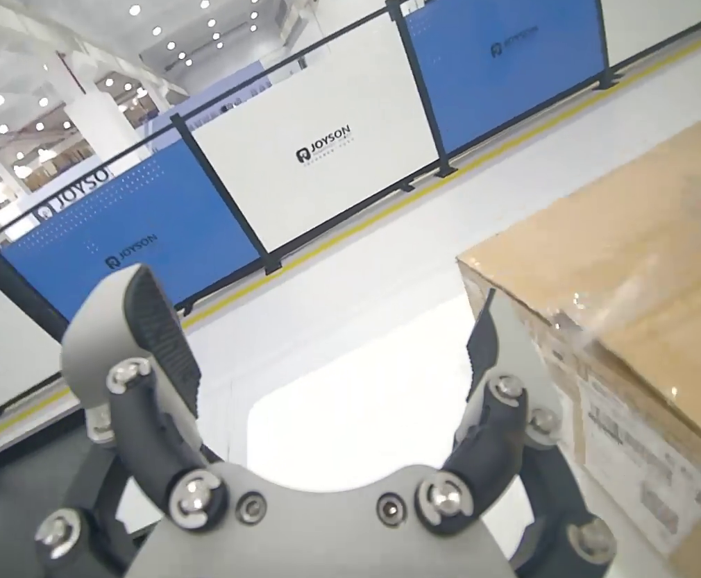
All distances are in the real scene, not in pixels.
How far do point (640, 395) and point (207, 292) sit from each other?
260.1 centimetres

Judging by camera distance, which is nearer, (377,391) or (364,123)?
(377,391)

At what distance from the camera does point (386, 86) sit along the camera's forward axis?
87.11 inches

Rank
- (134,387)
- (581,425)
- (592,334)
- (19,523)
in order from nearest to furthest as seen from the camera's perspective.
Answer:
(134,387) < (592,334) < (581,425) < (19,523)

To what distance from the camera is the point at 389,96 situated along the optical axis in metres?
2.251

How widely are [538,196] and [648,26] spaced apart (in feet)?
7.244

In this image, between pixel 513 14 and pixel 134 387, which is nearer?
pixel 134 387

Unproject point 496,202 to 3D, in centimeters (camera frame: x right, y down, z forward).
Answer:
(83.7, -49.5, 195.4)

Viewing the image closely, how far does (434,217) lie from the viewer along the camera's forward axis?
2121 mm

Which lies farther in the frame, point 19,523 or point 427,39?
point 427,39

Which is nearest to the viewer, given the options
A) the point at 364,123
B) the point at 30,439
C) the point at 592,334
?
the point at 592,334

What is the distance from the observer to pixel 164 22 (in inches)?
145.90

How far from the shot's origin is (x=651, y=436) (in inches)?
6.86

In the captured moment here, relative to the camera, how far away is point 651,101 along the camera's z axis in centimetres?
210.0

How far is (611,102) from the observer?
233.9 centimetres

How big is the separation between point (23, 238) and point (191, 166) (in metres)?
1.208

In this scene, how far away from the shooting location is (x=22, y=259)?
194.2 centimetres

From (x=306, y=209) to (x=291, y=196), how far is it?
0.152m

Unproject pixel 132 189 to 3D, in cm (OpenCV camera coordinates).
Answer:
(-140.4, -63.9, 197.1)

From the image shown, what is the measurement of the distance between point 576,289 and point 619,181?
15.0 cm

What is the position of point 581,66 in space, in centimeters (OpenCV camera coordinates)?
(177.9, -170.5, 249.9)

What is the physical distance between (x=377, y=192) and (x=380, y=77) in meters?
0.775

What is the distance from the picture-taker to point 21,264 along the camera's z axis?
6.415 ft
